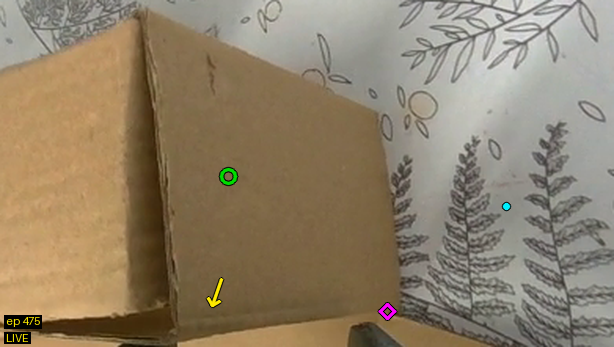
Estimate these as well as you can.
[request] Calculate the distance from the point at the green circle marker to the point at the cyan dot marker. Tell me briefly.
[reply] About 0.078 m.
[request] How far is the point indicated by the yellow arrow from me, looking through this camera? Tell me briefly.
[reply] 0.108 m, roughly.
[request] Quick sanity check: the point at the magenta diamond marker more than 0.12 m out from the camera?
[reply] yep
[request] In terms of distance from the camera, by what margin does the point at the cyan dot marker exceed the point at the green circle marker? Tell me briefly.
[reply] 0.048 m farther.
